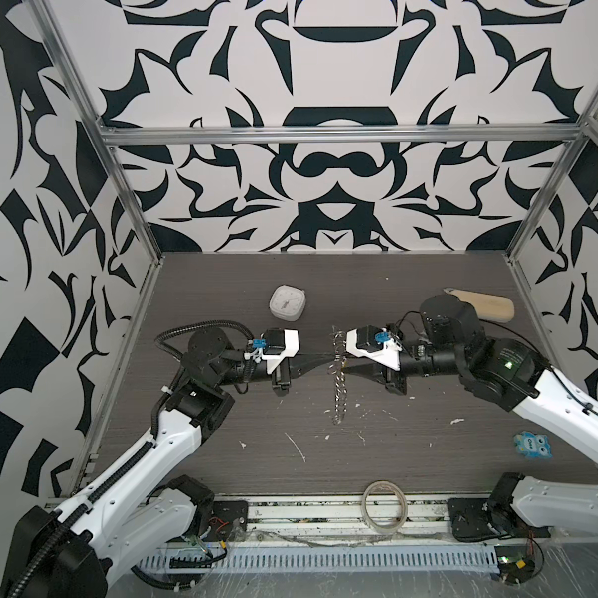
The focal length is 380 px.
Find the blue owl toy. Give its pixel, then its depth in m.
(537, 447), 0.833 m
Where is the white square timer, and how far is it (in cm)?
(287, 302), 106.8 cm
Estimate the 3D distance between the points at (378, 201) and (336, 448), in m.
0.70
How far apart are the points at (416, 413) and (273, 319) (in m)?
0.45
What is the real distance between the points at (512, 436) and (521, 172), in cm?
69.9
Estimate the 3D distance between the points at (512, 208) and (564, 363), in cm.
47.0
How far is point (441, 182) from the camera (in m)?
1.09
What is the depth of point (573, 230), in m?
1.00
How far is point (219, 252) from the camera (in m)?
1.27
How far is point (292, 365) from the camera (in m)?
0.59
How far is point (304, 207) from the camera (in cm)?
114.1
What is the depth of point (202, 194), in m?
1.10
